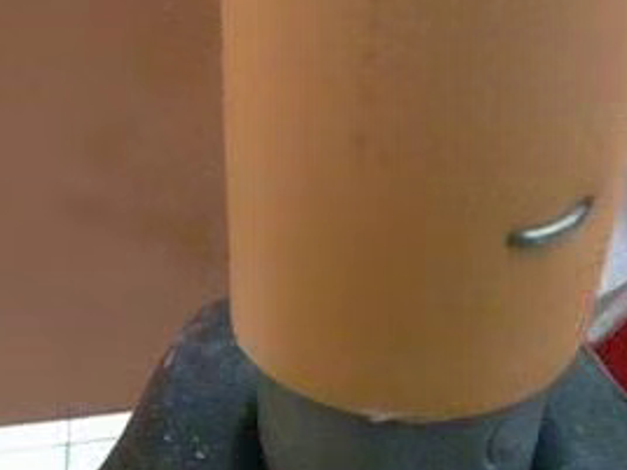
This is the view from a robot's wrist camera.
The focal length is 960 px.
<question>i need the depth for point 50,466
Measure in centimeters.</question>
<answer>About 101.9 cm.</answer>
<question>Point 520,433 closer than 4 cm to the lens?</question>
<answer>No.</answer>
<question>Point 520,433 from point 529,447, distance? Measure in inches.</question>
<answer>About 0.1 in.</answer>
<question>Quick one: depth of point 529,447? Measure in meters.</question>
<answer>About 0.065 m.</answer>
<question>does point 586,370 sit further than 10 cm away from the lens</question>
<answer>No.</answer>
